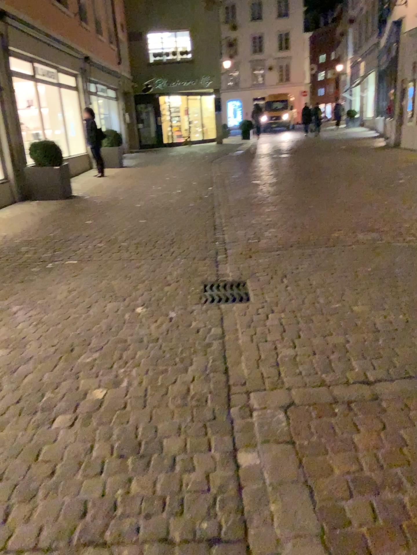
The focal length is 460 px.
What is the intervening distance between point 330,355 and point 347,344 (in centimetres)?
18

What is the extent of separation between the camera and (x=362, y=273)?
153 inches

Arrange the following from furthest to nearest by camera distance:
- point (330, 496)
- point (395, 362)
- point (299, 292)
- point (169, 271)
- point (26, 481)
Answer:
point (169, 271)
point (299, 292)
point (395, 362)
point (26, 481)
point (330, 496)

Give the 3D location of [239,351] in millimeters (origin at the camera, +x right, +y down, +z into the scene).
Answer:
(187, 477, 2752)

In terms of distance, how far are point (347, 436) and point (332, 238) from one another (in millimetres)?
3214

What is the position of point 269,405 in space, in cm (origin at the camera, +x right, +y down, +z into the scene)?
(30, 65, 222)

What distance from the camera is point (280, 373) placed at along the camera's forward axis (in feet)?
8.18

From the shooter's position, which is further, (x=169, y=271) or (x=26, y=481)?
(x=169, y=271)

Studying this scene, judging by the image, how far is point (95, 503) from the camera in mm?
1680

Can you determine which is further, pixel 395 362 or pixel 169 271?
pixel 169 271

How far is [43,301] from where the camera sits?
361 cm

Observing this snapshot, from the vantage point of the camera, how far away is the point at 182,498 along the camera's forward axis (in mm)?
1689

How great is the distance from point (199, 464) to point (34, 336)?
5.38 feet

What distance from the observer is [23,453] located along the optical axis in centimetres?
195

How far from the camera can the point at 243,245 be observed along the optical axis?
193 inches

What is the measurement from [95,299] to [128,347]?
2.98 feet

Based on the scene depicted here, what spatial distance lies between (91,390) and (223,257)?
239 cm

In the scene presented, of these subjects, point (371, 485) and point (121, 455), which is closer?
point (371, 485)

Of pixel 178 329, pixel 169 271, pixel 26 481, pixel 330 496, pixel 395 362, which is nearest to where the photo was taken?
pixel 330 496

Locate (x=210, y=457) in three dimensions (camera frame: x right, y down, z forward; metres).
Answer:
(0.01, 0.77, 1.90)

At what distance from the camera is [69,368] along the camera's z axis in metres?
2.61

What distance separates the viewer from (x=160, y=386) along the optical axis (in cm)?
241

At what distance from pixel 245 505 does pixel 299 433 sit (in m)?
0.46
